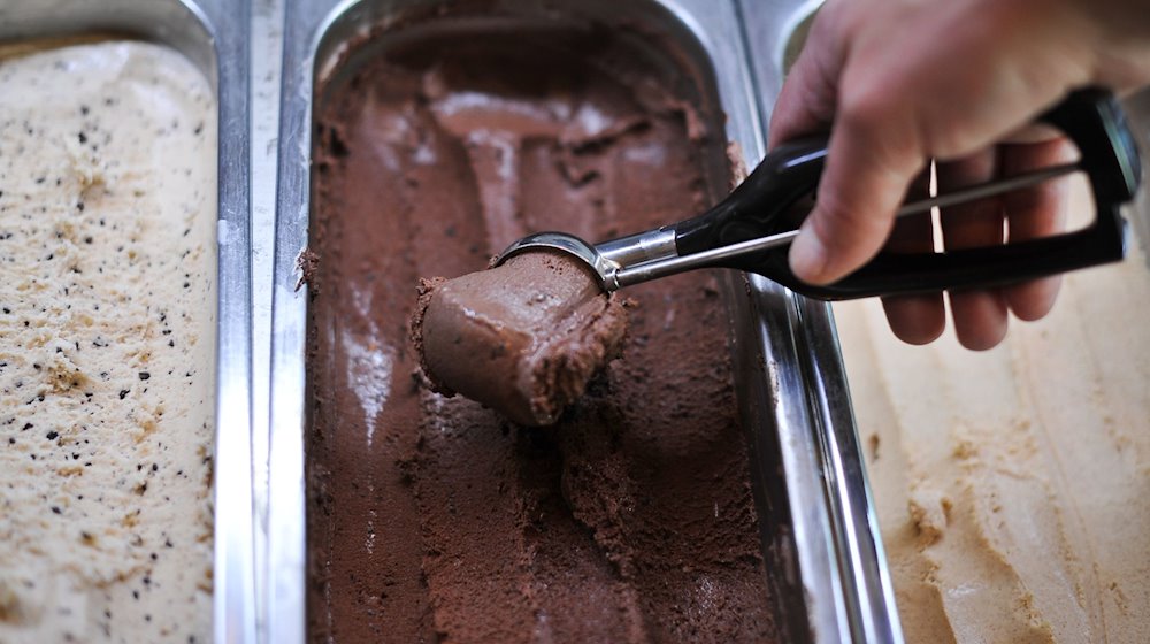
> For this image, determine the depth of the scoop of chocolate ice cream seen at <518, 334>. Report lengths in millimeters.
311
> Judging by depth only, is the spot at <234, 401> nearer to the viewer than the spot at <661, 136>?
yes
> Find the distance between the ice cream scoop seen at <574, 280> and the camera. Report lengths in millimeters.
329
